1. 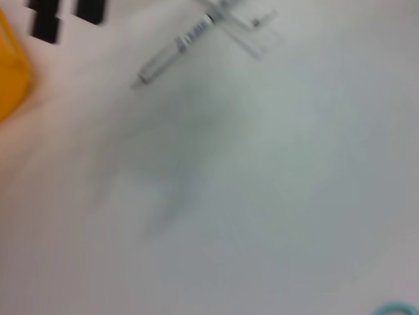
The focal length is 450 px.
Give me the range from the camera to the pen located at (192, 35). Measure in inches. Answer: ~16.0 inches
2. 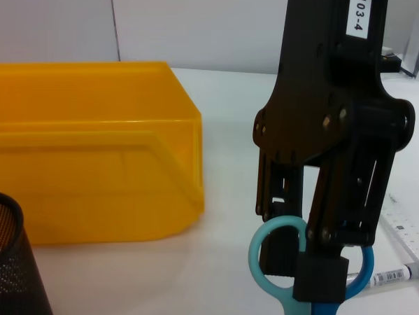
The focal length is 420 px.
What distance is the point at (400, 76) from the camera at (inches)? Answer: ~76.0 inches
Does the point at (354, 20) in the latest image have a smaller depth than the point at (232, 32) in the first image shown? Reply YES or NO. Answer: YES
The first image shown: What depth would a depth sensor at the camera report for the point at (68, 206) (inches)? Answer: ~14.2 inches
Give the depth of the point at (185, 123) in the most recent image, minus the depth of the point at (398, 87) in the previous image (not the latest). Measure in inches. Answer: 4.2 inches
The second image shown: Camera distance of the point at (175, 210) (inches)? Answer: ~13.9 inches
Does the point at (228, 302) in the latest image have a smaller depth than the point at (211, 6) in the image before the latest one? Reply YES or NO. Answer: YES
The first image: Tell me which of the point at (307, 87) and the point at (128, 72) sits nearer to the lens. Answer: the point at (307, 87)
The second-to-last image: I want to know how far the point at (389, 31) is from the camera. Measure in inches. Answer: ~14.1 inches
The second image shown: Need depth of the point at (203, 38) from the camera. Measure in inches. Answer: ~27.8 inches
